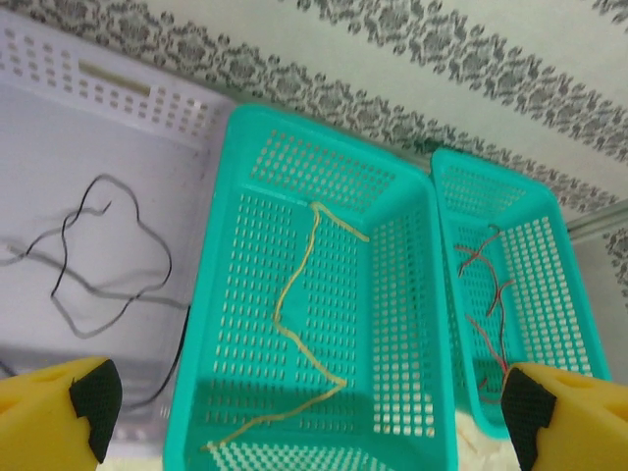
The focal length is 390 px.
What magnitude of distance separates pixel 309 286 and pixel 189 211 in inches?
6.44

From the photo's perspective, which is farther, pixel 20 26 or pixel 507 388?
pixel 20 26

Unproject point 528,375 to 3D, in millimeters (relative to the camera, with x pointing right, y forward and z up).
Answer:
(49, 84, -30)

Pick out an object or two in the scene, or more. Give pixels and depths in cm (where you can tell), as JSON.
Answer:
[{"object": "black cable", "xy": [167, 263]}, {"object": "lilac basket", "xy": [98, 78], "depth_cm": 38.7}]

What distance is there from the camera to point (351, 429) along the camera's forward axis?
427 mm

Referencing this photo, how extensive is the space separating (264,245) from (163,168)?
145mm

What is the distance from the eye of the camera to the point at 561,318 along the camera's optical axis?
55.3cm

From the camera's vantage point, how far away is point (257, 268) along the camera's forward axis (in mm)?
444

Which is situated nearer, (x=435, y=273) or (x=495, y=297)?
(x=435, y=273)

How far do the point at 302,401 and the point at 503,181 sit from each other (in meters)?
0.427

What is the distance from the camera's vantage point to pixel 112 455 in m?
0.259

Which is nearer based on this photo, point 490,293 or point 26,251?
point 26,251

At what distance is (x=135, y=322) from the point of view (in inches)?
14.48

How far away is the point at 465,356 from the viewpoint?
1.316ft

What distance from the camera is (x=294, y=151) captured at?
440 millimetres

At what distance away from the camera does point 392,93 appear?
1.614 feet

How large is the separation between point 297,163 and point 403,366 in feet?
0.852

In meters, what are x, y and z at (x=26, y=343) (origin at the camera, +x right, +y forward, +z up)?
(-0.239, 0.324, -0.089)
